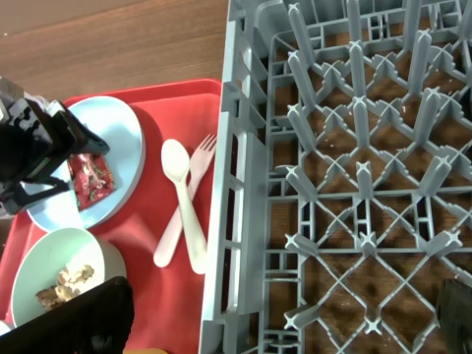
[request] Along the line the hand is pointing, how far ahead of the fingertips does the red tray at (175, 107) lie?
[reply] Approximately 33.5 centimeters.
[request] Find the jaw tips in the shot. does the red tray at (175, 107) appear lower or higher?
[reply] The red tray at (175, 107) is higher in the shot.
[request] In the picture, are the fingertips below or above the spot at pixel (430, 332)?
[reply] In the picture, the fingertips are above the spot at pixel (430, 332).
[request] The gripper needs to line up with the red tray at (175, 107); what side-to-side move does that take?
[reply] Probably 14.3 centimeters to the left.
